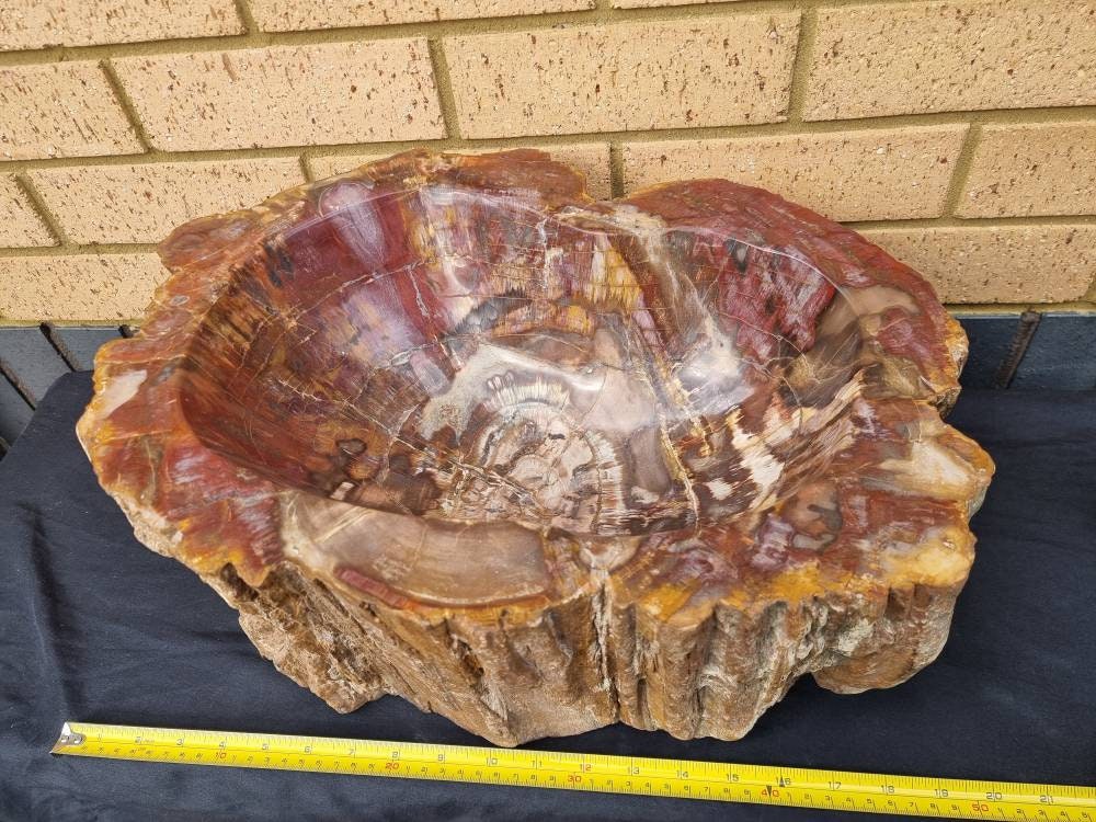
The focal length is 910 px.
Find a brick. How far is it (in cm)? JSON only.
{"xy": [626, 75], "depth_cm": 61.4}
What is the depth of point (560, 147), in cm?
65.9
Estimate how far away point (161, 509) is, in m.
0.454
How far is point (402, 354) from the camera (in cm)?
61.5
